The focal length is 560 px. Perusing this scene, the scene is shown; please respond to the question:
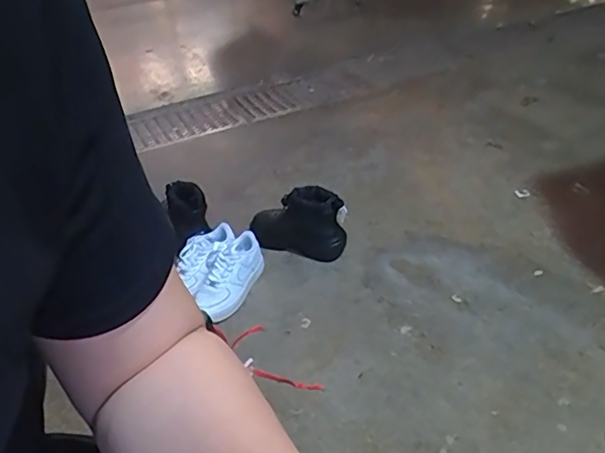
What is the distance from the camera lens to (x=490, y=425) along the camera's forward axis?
41.73 inches

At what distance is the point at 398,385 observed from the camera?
3.722 feet

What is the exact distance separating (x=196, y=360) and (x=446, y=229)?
1.308 metres

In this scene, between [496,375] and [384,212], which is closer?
[496,375]

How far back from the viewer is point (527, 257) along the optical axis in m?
1.414

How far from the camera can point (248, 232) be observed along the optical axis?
4.575 feet

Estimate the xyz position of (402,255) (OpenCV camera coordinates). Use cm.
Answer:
(27.3, 7.9, 151.5)

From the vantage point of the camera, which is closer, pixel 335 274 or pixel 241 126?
pixel 335 274

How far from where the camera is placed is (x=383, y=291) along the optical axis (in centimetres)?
136.1

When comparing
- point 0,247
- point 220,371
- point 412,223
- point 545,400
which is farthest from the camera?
point 412,223

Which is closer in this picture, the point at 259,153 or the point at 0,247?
the point at 0,247

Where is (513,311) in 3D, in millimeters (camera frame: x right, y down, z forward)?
(489, 197, 1286)

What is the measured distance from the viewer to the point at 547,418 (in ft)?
3.512

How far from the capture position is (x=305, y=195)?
1391mm

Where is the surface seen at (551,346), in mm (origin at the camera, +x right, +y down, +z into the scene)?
(540, 261, 1207)

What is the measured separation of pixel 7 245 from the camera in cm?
19.9

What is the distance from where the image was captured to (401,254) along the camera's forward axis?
151.8cm

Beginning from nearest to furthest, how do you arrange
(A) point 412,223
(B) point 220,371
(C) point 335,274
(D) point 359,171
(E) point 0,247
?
1. (E) point 0,247
2. (B) point 220,371
3. (C) point 335,274
4. (A) point 412,223
5. (D) point 359,171

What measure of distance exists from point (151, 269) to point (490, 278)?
1186 mm

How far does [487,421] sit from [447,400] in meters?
0.081

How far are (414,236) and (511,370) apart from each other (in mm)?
483

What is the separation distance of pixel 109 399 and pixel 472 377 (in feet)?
3.192

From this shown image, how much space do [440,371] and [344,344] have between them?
215mm
